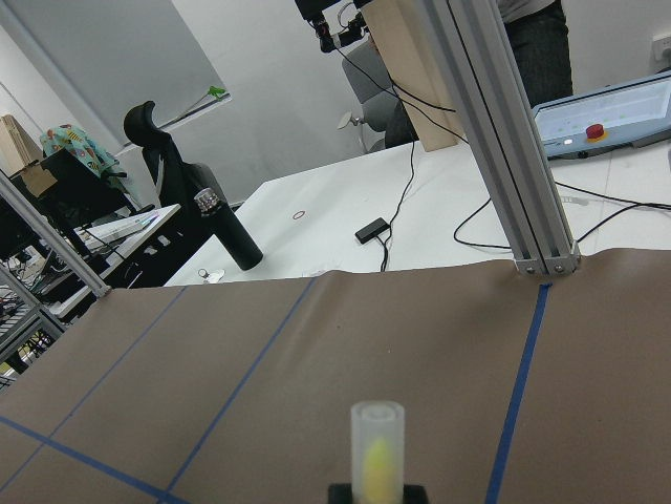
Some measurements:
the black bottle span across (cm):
7
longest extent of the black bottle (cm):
23
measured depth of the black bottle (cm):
119
